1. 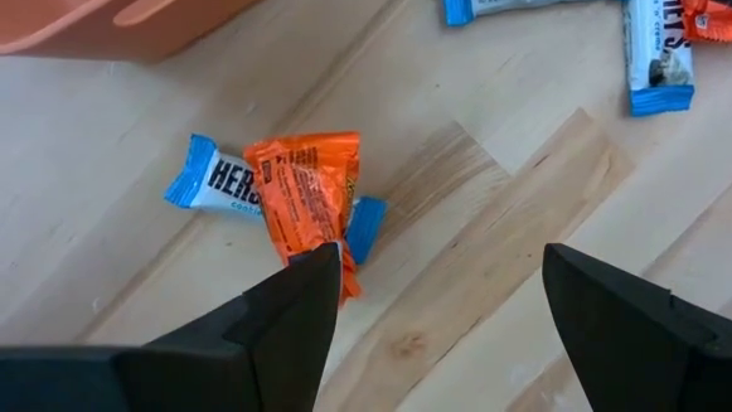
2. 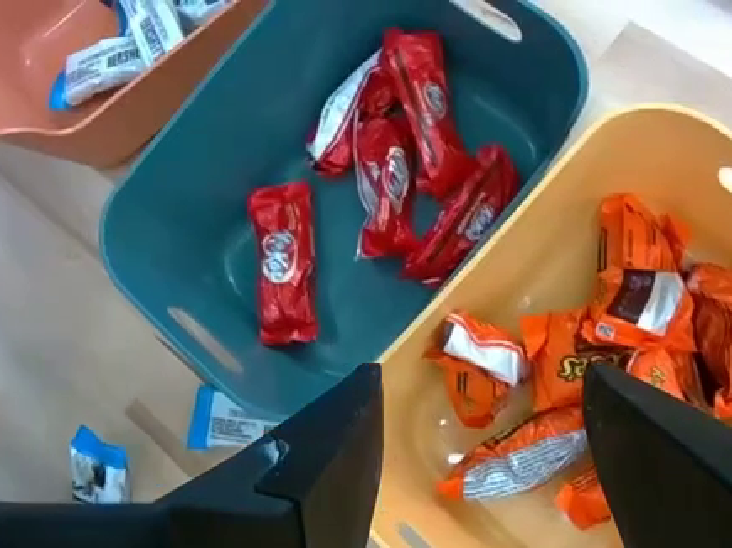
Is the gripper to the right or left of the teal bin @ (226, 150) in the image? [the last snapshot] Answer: right
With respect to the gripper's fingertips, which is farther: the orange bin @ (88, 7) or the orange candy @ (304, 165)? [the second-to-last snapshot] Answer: orange bin
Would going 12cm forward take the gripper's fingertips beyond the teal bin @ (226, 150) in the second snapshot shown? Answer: No.
